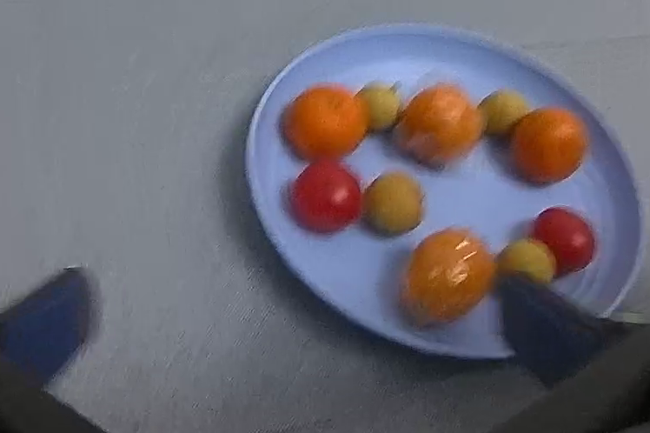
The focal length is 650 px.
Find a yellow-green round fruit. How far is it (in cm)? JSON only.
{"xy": [527, 255], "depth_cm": 26.8}
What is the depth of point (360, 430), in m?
0.230
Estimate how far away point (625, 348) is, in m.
0.083
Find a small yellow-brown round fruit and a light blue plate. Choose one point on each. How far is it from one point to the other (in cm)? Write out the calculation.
Small yellow-brown round fruit: at (392, 208), depth ≈ 28.4 cm
Light blue plate: at (353, 267), depth ≈ 28.0 cm
Difference in the image plane ≈ 3.1 cm
Depth difference = 28.4 − 28.0 = 0.4 cm
Distance = √(difference in the image plane² + depth difference²) = √(3.1² + 0.4²) = 3.1 cm
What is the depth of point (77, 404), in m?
0.223
